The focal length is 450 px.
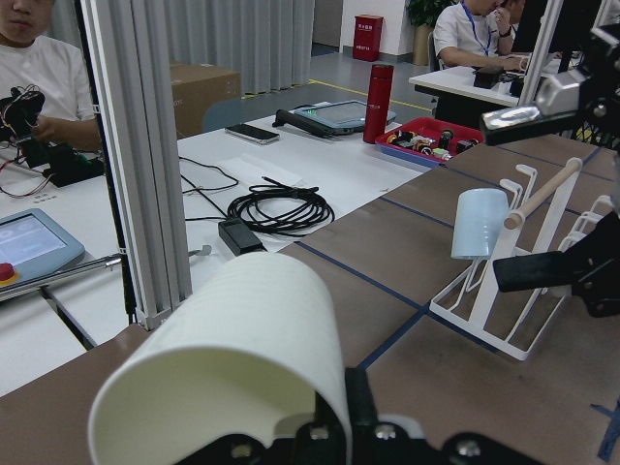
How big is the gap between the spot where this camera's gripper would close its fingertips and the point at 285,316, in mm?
44

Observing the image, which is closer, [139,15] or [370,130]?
[139,15]

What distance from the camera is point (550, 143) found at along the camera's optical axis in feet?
4.05

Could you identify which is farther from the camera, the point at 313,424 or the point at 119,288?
the point at 119,288

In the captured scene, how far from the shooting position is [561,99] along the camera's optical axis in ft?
0.69

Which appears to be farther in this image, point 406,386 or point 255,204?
point 255,204

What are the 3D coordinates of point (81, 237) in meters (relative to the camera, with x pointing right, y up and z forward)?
(-0.433, -0.006, 0.844)

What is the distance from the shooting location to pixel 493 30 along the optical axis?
258.9 centimetres

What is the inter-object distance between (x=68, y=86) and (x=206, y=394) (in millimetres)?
1510

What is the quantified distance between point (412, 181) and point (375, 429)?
0.89 meters

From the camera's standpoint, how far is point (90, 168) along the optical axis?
1.07m

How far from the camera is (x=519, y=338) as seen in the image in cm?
57.4

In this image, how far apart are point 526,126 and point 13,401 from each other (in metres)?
0.52

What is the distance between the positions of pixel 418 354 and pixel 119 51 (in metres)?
0.45

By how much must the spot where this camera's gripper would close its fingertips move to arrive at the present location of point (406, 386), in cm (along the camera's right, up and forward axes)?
(9.2, -11.1, 33.9)

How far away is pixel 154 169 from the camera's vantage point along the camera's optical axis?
17.76 inches

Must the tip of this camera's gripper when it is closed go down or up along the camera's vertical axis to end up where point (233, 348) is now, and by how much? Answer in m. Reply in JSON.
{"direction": "up", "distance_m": 0.028}

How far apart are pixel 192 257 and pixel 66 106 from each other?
0.90 m

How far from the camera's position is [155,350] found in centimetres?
12.2

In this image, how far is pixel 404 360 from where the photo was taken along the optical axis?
1.740 feet

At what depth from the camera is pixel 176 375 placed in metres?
0.16

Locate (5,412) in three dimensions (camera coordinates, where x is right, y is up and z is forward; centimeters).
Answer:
(-30.3, -17.5, 44.0)

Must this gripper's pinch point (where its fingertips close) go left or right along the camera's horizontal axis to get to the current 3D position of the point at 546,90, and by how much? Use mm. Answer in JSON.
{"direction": "right", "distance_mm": 100}

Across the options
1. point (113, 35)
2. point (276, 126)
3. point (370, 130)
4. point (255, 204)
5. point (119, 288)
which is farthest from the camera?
point (276, 126)

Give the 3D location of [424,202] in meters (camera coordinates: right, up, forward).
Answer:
(0.221, 0.062, 0.885)

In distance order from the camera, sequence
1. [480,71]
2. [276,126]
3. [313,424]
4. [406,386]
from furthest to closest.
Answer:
[480,71] → [276,126] → [406,386] → [313,424]

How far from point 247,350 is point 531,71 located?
4.501 feet
